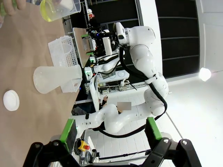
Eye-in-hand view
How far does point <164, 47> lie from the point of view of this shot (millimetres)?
approximately 4406 millimetres
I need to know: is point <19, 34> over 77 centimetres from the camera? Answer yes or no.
no
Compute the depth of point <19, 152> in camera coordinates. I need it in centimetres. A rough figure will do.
approximately 23 centimetres
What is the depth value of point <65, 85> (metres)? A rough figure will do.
approximately 0.61 metres
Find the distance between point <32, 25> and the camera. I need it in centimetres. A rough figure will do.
approximately 39 centimetres
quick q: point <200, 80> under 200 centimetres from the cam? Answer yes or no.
no
